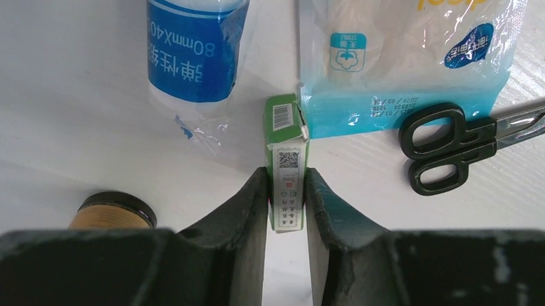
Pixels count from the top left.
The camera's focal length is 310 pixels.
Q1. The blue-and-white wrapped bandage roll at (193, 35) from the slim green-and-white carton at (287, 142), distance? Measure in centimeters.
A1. Around 5.0 cm, point to point.

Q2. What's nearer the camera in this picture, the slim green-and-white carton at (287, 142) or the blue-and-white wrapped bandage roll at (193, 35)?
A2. Closer: the blue-and-white wrapped bandage roll

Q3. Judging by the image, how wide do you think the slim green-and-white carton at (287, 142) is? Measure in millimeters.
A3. Best guess: 16 mm.

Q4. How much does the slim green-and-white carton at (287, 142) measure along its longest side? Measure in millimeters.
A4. Maybe 66 mm.

